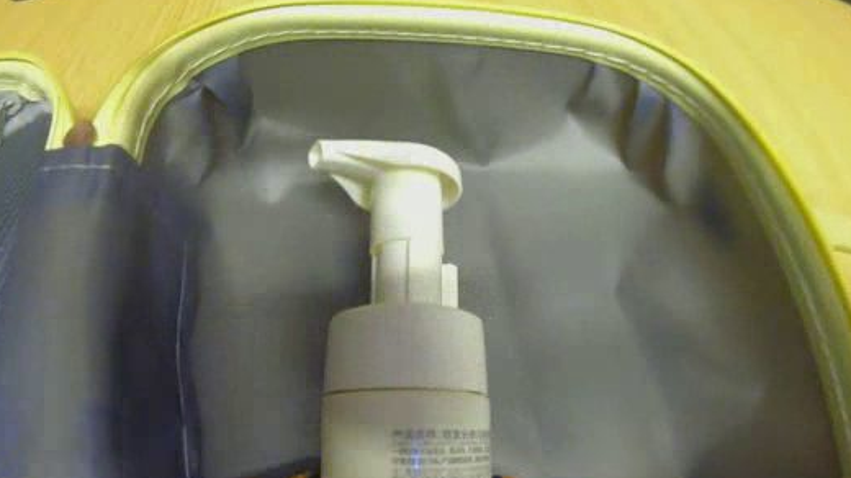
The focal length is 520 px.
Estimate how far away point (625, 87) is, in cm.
17.8
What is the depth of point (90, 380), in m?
0.09
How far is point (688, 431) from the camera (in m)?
0.16
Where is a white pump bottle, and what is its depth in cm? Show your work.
Pixel: (406, 395)
Opposite edges: (322, 427), (489, 422)
Apparent span = sqrt((489 - 322)^2 + (427 - 422)^2) = 167 px
True span ≈ 4.3 cm
Depth = focal length * true span / apparent span = 520 * 4.3 / 167 = 13.4 cm
